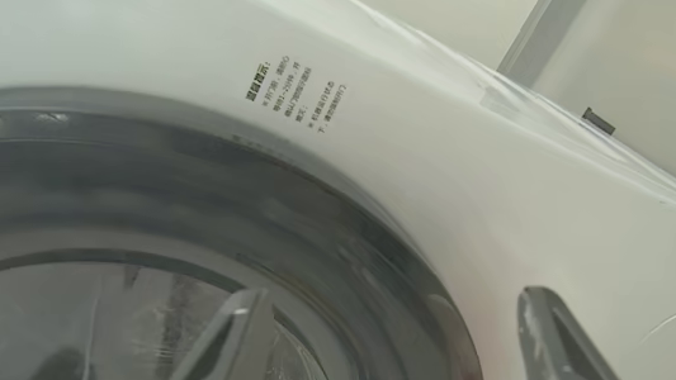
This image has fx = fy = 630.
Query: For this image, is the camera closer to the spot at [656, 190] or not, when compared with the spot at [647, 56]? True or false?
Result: True
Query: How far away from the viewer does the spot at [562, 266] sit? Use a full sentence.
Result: The spot at [562, 266] has a depth from the camera of 42.9 cm.
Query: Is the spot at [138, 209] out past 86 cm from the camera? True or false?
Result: False
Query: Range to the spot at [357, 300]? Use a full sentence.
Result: From the viewpoint of this photo, the spot at [357, 300] is 40.0 cm away.
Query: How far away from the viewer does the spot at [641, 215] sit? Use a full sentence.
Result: In this image, the depth of the spot at [641, 215] is roughly 42.4 cm.
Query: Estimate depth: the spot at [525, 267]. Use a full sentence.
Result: From the viewpoint of this photo, the spot at [525, 267] is 42.5 cm away.
